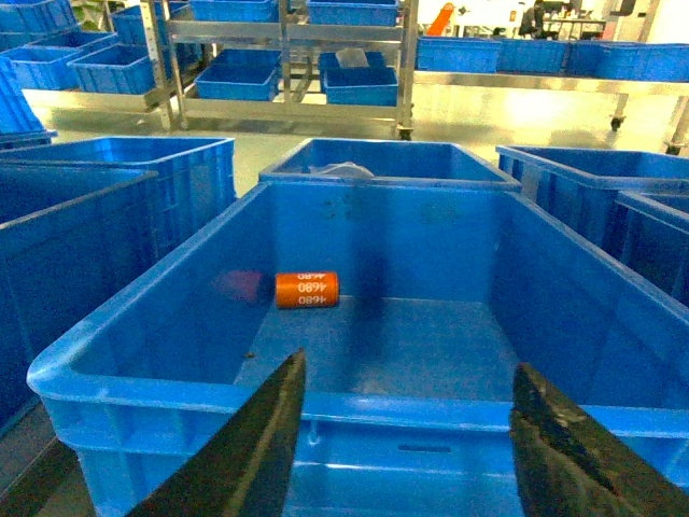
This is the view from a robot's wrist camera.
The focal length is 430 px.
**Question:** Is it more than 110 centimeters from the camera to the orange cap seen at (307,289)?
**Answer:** No.

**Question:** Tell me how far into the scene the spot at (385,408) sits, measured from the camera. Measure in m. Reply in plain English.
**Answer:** In this image, the depth of the spot at (385,408) is roughly 0.159 meters.

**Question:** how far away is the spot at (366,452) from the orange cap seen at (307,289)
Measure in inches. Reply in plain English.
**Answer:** The Euclidean distance from the orange cap seen at (307,289) to the spot at (366,452) measures 15.4 inches.

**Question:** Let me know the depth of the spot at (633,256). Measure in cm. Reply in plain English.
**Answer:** Seen from the camera, the spot at (633,256) lies at a depth of 52.9 centimeters.

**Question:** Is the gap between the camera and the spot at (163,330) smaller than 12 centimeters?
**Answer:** No.

